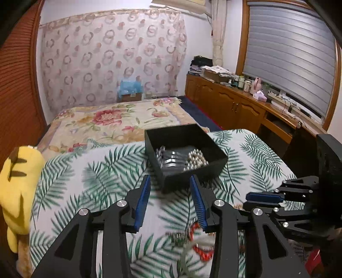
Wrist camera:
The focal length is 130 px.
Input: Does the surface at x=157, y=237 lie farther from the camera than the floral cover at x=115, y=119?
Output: nope
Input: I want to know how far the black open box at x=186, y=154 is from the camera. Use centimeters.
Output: ~30.5 centimeters
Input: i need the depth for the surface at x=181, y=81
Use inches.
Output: ~82.3 inches
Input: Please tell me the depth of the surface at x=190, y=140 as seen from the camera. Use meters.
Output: ~0.322 meters
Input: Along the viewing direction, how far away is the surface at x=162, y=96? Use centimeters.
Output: ~208.1 centimeters
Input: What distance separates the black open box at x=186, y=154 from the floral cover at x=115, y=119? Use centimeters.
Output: ~86.0 centimeters
